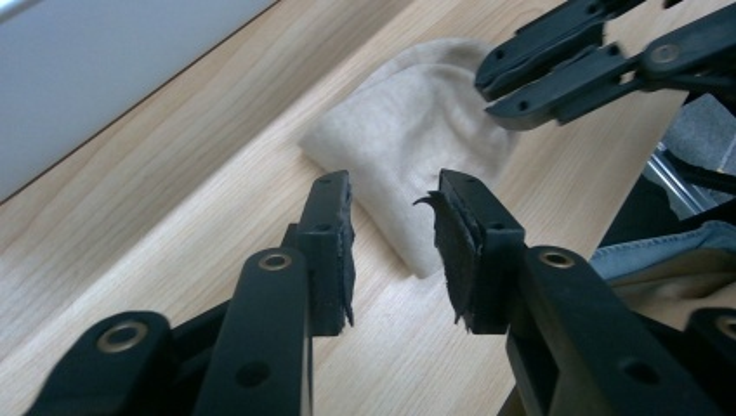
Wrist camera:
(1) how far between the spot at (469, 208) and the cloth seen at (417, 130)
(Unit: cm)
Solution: They're about 10.8 cm apart.
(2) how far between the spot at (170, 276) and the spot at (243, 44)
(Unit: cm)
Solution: They're about 11.5 cm apart.
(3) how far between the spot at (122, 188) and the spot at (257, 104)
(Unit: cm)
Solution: They're about 6.9 cm apart.
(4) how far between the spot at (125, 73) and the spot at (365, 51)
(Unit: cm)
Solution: They're about 11.4 cm apart.
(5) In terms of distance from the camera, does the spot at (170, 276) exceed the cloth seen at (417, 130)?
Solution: Nope
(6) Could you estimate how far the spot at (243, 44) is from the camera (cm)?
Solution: Its depth is about 18.4 cm.
